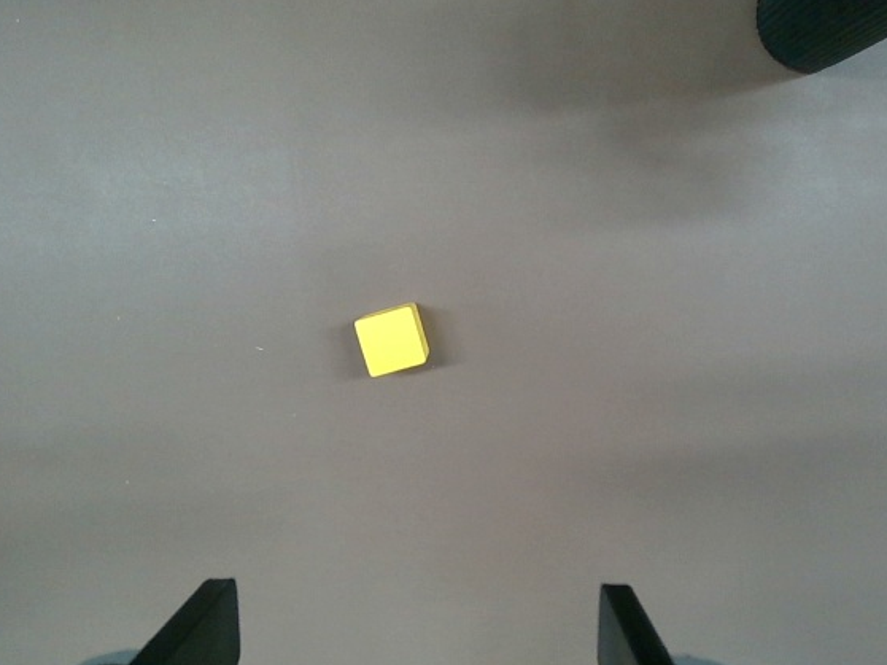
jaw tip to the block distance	36.0 centimetres
